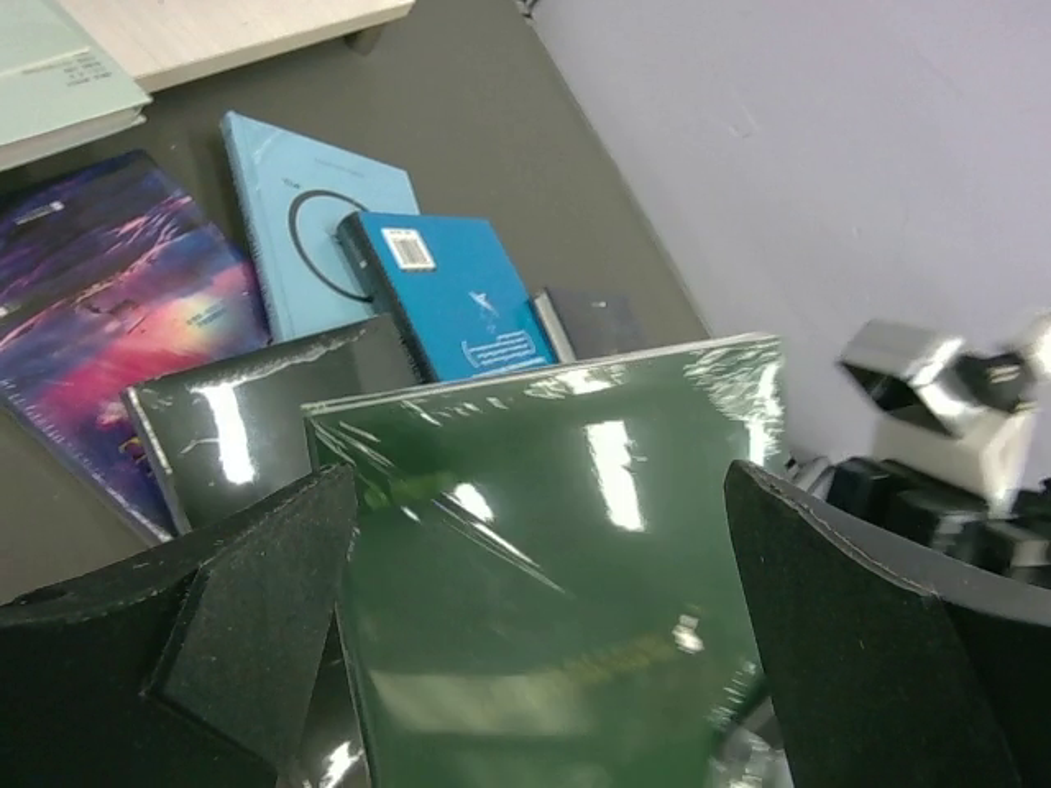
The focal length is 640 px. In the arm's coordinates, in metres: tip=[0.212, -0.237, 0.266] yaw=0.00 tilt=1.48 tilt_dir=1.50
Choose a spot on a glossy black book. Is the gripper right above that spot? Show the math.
Glossy black book: pixel (248, 419)
Spot straight below the gripper: (435, 538)
Gap right in the picture ≈ -0.037 m
Gap up in the picture ≈ 0.092 m
Picture right, in the arm's axes = (cos(yaw), sin(yaw)) = (cos(0.00), sin(0.00)) = (1.000, 0.000)
Picture up, in the arm's axes = (-sin(yaw), cos(yaw)) = (0.000, 1.000)
Move = gap right · picture right + gap up · picture up = -0.037 · (1.000, 0.000) + 0.092 · (0.000, 1.000) = (-0.037, 0.092) m
Goal = tip + move = (0.212, -0.237) + (-0.037, 0.092) = (0.175, -0.145) m
Distance to move = √((-0.037)² + 0.092²) = 0.099 m
Lined up (within 0.02 m)? 0.099 ≥ 0.02, so no
